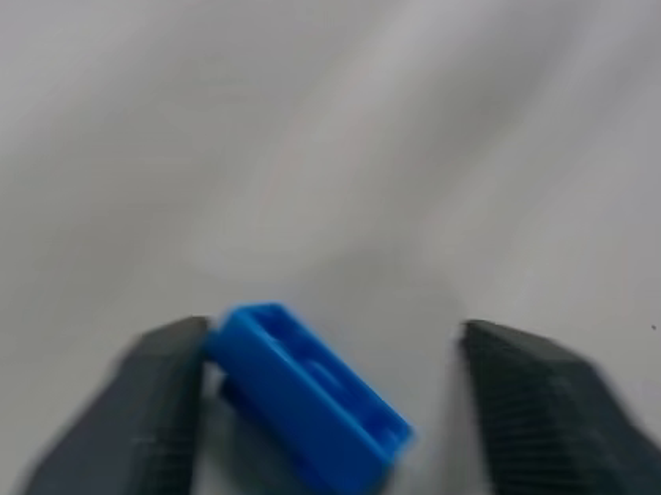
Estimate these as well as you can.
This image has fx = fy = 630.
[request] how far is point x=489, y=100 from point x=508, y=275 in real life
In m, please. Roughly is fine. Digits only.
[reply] 0.04
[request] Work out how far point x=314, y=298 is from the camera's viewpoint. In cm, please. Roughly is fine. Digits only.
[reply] 11
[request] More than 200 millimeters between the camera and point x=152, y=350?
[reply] nope
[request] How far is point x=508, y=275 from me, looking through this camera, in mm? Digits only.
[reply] 111
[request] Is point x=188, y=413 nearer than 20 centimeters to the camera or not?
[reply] yep
